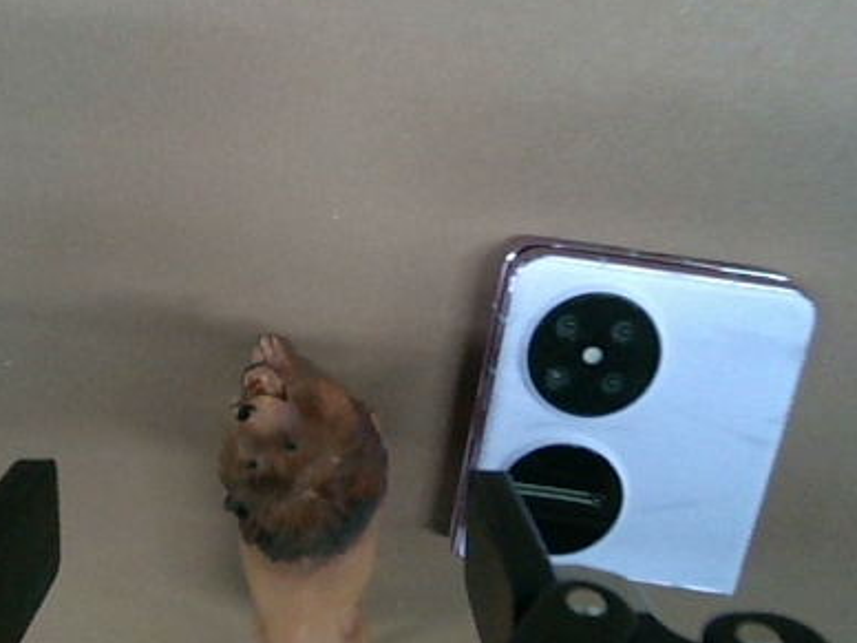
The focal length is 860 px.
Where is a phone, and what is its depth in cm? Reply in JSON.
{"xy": [641, 372], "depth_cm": 20.3}
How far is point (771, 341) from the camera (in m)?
0.201
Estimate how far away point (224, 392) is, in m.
0.224
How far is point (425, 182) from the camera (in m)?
0.210
